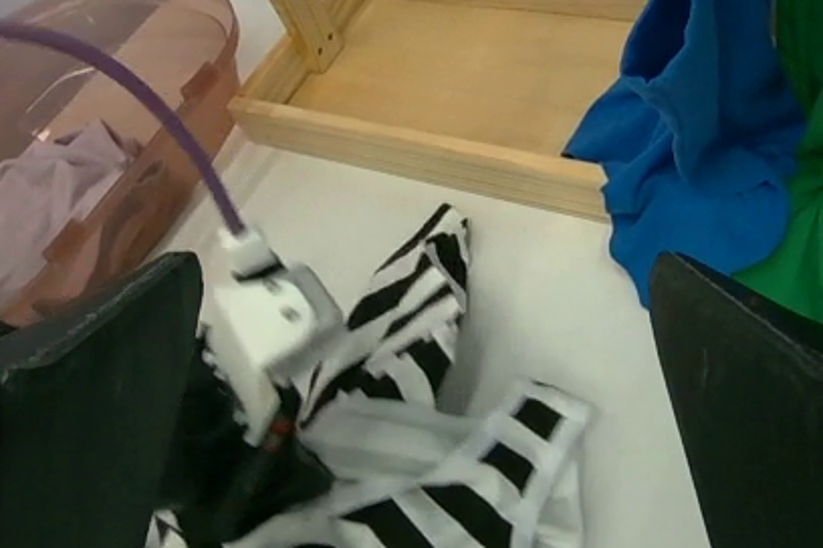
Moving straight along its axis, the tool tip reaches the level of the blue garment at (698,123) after 23 centimetres.
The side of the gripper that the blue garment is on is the right.
